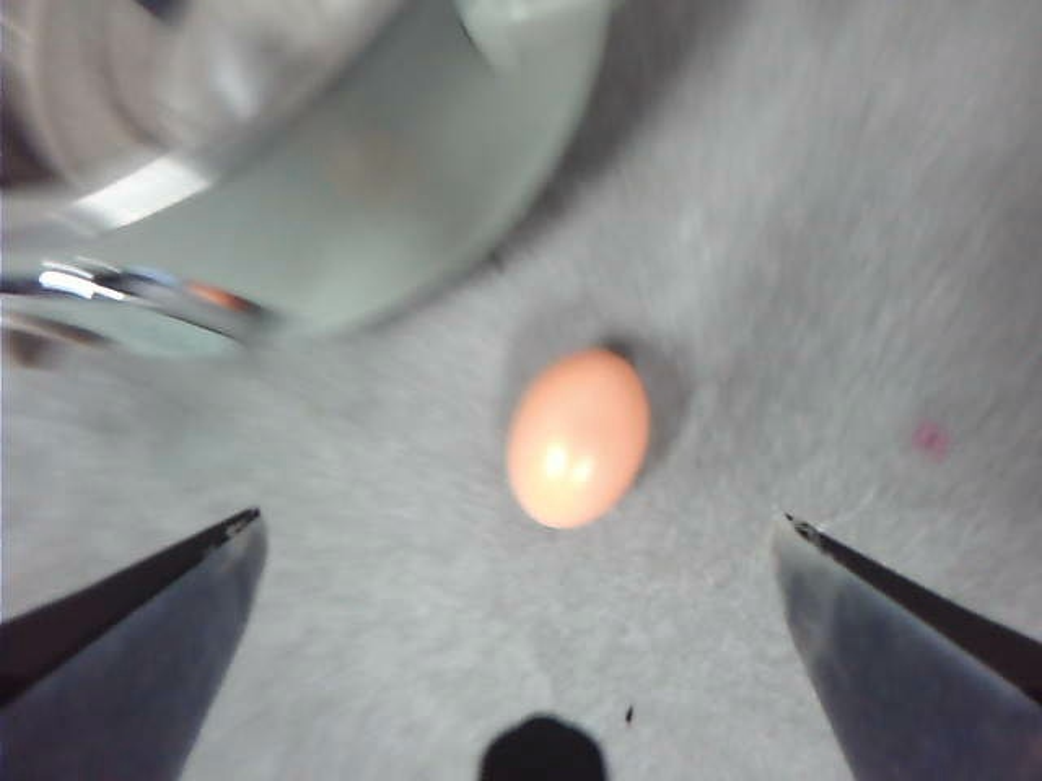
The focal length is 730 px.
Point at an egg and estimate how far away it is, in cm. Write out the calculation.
Pixel: (578, 436)
Edge pixels: (537, 521), (620, 355)
Size in the image = √((620 − 537)² + (521 − 355)²) = 186 px
True size ≈ 6.0 cm
Distance = focal length × true size / size in the image = 730 × 6.0 / 186 = 23.5 cm
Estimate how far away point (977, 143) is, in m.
0.243
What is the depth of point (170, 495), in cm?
29.5
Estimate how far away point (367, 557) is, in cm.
27.5
